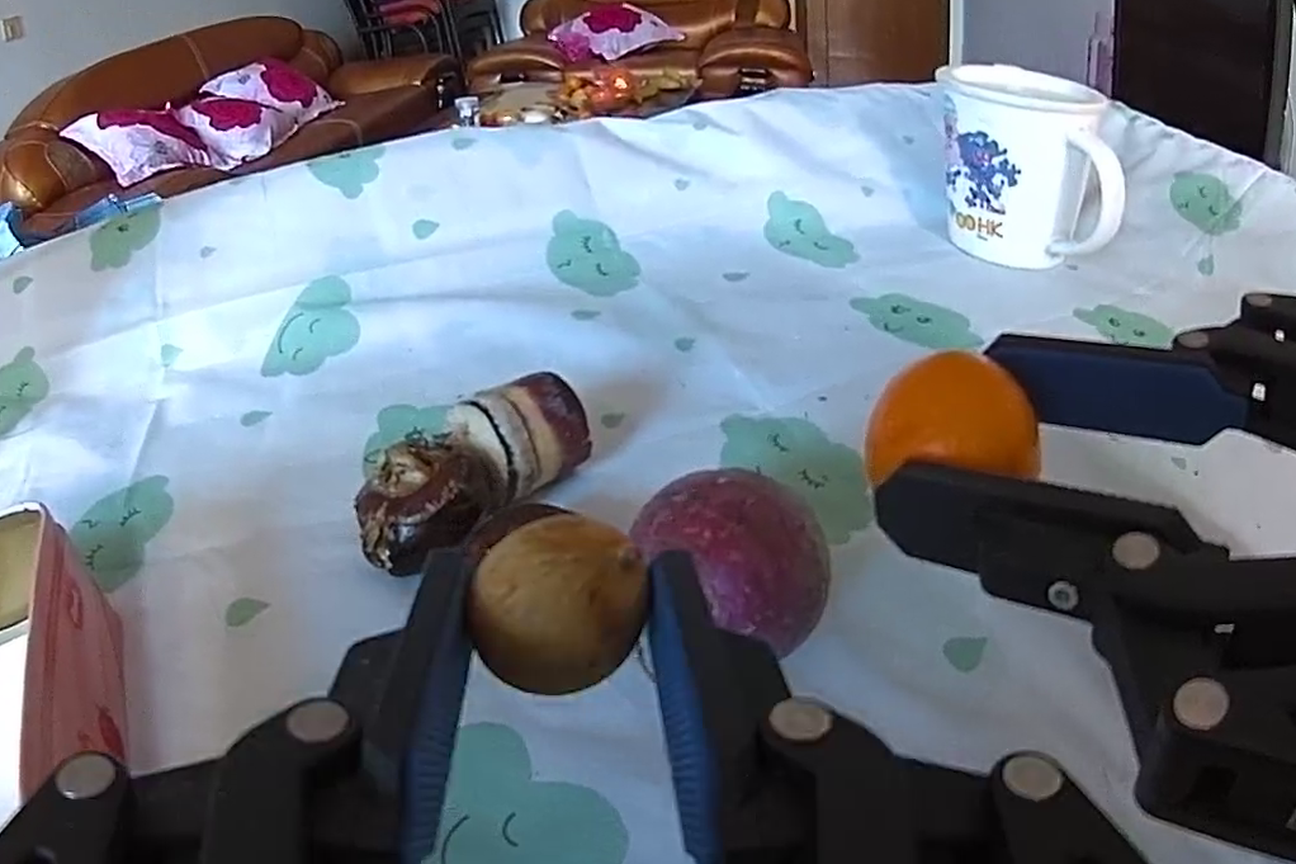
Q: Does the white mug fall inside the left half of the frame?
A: no
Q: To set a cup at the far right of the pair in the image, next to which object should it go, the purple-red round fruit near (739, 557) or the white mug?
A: the white mug
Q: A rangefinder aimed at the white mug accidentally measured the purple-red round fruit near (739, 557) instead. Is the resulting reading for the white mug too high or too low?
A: too low
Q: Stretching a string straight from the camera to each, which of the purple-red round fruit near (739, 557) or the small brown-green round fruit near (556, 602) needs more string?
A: the purple-red round fruit
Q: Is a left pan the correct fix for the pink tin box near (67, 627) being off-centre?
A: yes
